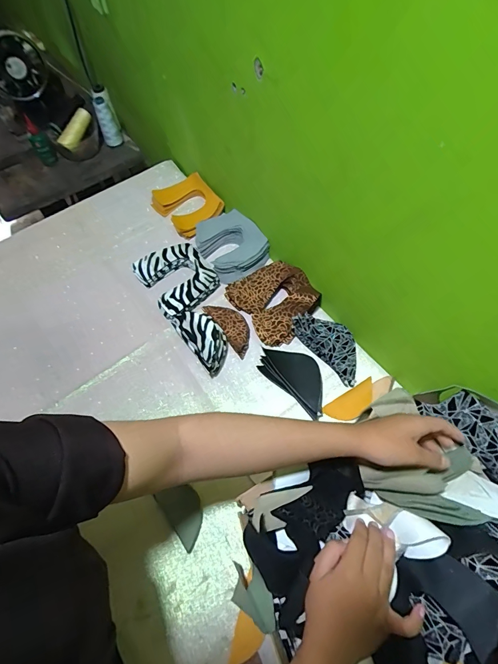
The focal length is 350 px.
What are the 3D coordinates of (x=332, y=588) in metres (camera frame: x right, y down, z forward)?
(0.086, 0.264, 0.365)

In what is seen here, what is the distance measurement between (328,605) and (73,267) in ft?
2.38

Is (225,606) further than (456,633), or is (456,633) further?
(225,606)

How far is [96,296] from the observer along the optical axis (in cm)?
71.3

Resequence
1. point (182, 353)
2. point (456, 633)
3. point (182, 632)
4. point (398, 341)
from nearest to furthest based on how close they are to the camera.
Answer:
1. point (456, 633)
2. point (182, 632)
3. point (398, 341)
4. point (182, 353)

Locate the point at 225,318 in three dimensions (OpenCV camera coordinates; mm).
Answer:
(-44, -26, 660)

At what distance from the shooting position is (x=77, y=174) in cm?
88.4

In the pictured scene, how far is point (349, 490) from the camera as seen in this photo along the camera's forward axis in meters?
0.45

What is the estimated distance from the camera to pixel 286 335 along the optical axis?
2.120ft

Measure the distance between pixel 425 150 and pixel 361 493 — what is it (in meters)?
0.43

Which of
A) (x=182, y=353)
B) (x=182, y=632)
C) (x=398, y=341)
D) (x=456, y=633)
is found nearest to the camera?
(x=456, y=633)

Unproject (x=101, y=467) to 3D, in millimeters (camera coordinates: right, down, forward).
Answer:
(-118, 108, 280)

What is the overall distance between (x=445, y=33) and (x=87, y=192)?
31.16 inches

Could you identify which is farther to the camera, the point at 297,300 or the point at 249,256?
the point at 249,256

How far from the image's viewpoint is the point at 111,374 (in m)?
0.62

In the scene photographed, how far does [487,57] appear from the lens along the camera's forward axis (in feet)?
1.08

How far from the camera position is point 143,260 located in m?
0.70

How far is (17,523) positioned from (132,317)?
48.7 centimetres

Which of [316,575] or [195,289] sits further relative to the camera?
[195,289]

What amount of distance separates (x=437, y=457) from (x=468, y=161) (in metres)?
0.35

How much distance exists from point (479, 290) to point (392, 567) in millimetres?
367

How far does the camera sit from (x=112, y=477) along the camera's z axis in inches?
11.28

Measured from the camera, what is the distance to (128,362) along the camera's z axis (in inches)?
25.10
